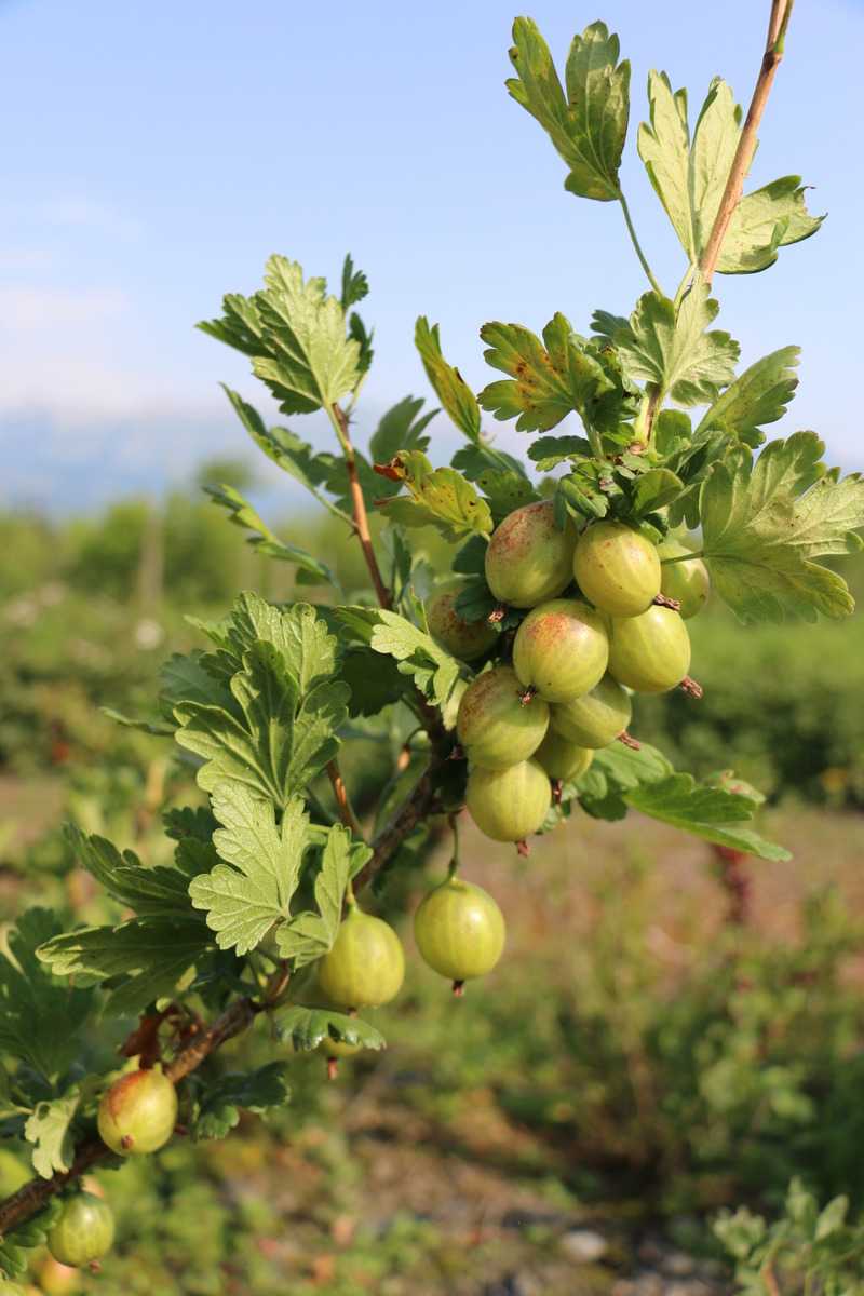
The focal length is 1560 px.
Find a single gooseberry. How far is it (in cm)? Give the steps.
Location: (530, 556)
Edges: (511, 604), (551, 500)
Span in pixels = √((551 - 511)² + (604 - 500)²) = 111 px
Real span ≈ 2.2 cm
Depth = focal length × real span / span in pixels = 1560 × 2.2 / 111 = 30.9 cm
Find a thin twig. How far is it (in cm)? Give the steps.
Location: (361, 505)
Edges: (335, 404), (383, 607)
Span in pixels = √((383 - 335)² + (607 - 404)²) = 209 px
Real span ≈ 4.7 cm
Depth = focal length × real span / span in pixels = 1560 × 4.7 / 209 = 35.1 cm
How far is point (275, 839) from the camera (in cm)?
30.7
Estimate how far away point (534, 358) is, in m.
0.303
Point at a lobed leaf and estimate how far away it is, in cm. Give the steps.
Location: (580, 106)
Edges: (530, 18), (615, 199)
Span in pixels = √((615 - 530)² + (199 - 18)²) = 200 px
Real span ≈ 3.9 cm
Depth = focal length × real span / span in pixels = 1560 × 3.9 / 200 = 30.4 cm
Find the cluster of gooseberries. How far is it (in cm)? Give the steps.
Location: (565, 656)
Edges: (476, 824), (630, 526)
Span in pixels = √((630 - 476)² + (824 - 526)²) = 335 px
Real span ≈ 6.6 cm
Depth = focal length × real span / span in pixels = 1560 × 6.6 / 335 = 30.7 cm
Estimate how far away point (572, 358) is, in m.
0.298
